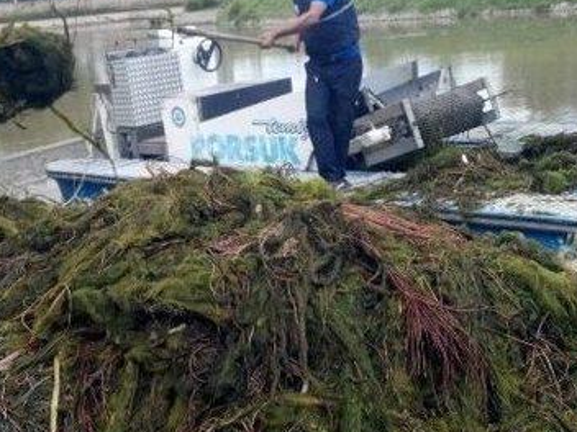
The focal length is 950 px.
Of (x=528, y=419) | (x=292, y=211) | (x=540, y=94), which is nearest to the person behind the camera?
(x=528, y=419)

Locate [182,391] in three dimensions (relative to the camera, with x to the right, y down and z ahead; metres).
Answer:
(-0.35, 0.59, 3.14)

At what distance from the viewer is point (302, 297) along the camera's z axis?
3.26 metres

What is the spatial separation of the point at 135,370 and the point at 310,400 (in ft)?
2.09

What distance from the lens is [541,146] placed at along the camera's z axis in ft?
21.7

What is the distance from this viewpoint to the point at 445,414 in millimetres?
3183

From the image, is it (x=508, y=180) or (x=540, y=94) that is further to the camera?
(x=540, y=94)

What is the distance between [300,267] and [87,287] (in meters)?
0.83

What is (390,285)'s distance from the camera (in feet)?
11.5

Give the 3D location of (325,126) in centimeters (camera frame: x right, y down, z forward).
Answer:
(26, -64, 681)

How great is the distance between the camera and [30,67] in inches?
195

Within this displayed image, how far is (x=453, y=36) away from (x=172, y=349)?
24412mm

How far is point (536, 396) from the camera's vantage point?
129 inches

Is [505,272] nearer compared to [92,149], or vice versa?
[505,272]

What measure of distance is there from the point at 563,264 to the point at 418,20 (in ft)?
97.6

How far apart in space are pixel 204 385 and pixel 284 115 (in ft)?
15.2

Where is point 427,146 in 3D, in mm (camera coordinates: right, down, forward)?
(974, -491, 6767)

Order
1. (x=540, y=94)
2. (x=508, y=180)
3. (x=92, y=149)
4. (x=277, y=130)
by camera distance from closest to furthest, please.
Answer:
(x=508, y=180) → (x=277, y=130) → (x=92, y=149) → (x=540, y=94)

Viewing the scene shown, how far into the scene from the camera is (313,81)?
6.77m

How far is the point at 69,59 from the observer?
509 cm

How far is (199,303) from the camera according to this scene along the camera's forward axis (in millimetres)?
3237

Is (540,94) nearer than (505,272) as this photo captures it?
No

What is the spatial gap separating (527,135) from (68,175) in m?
4.08
